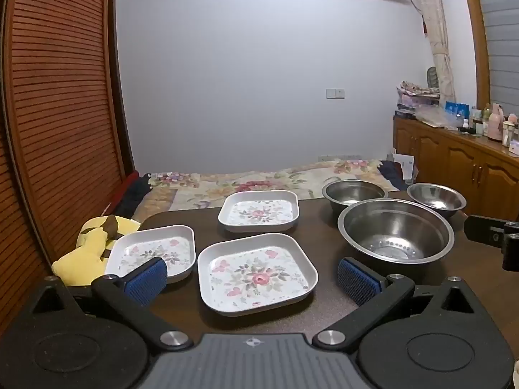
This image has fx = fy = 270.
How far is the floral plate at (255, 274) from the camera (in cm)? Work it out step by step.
True span ≈ 15.6 cm
Opposite edges: (199, 285), (311, 262)
Apparent span = √((311 - 199)² + (285 - 262)²) = 114 px
Distance = focal length · true span / apparent span = 270 · 15.6 / 114 = 36.9 cm
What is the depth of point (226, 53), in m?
2.00
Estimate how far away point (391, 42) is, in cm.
190.2
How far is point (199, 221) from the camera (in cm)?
53.1
